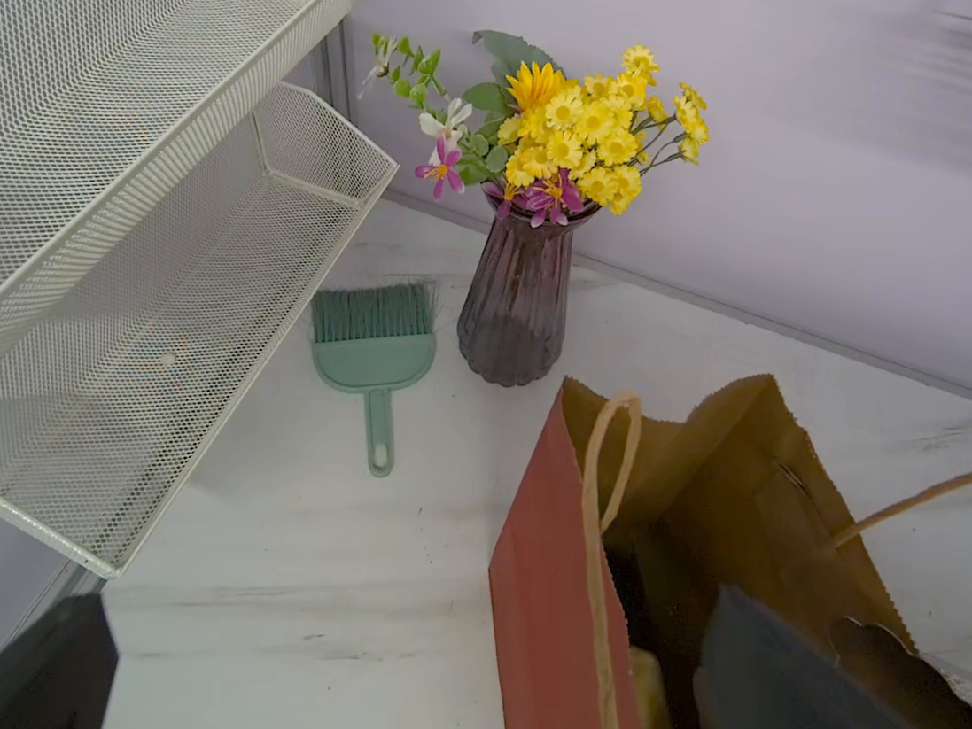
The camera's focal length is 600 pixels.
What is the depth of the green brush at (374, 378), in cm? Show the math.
Physical span ≈ 18.7 cm
Opposite edges: (371, 289), (379, 477)
Span in the image = √((379 - 371)² + (477 - 289)²) = 188 px
Depth = focal length · physical span / span in the image = 600 · 18.7 / 188 = 59.7 cm
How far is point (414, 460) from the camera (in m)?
0.53
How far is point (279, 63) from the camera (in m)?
0.31
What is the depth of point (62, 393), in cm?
40.7
